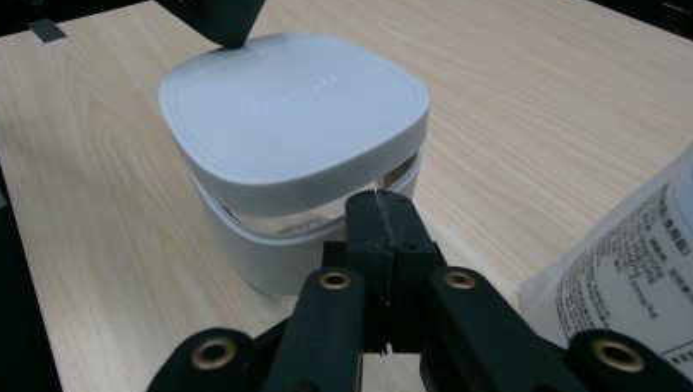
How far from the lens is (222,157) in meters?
0.105

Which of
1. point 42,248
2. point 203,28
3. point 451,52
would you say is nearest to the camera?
point 203,28

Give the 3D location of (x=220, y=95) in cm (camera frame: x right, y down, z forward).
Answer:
(-4.1, -3.3, 12.3)

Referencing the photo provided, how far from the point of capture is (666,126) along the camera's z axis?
302mm

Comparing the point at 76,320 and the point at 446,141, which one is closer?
the point at 76,320

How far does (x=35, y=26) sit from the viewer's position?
36.6 cm

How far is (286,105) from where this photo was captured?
0.120m

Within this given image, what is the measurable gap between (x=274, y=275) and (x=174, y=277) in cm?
13.4

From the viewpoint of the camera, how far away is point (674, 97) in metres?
0.329

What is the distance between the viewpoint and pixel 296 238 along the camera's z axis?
8.8cm

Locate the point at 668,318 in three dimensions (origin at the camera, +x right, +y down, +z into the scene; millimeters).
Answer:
(83, 32, 96)

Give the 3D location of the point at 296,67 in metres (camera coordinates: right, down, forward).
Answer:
(-0.018, -0.046, 0.134)

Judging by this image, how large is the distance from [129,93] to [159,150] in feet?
0.259

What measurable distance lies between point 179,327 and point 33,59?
31.1 cm

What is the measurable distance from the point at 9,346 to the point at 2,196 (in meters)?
0.123

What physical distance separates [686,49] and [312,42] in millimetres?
439

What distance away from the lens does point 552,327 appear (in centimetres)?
14.8

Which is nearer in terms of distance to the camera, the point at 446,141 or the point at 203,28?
the point at 203,28

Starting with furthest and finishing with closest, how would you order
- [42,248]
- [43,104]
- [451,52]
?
[451,52]
[43,104]
[42,248]

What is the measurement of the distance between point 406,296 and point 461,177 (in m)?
0.195

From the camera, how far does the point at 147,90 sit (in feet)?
1.016

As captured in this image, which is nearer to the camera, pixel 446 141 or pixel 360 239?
pixel 360 239

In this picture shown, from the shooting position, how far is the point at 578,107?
314 millimetres
